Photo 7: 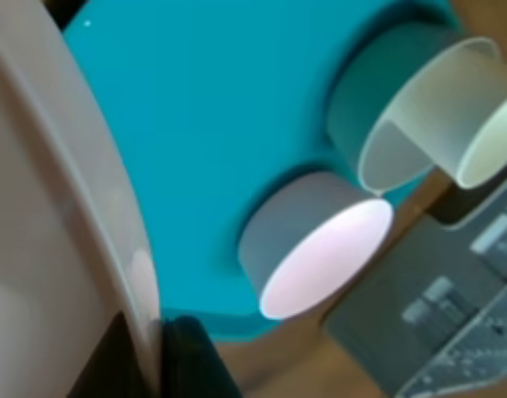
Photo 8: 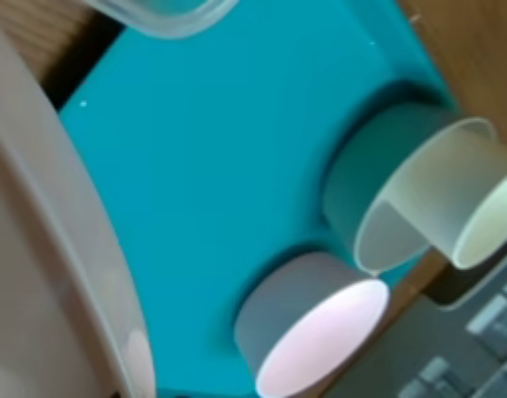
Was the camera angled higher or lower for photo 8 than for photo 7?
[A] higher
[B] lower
[A] higher
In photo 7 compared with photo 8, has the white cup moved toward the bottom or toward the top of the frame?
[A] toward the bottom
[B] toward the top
[B] toward the top
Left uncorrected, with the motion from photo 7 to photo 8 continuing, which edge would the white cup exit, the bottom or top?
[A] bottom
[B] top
[A] bottom
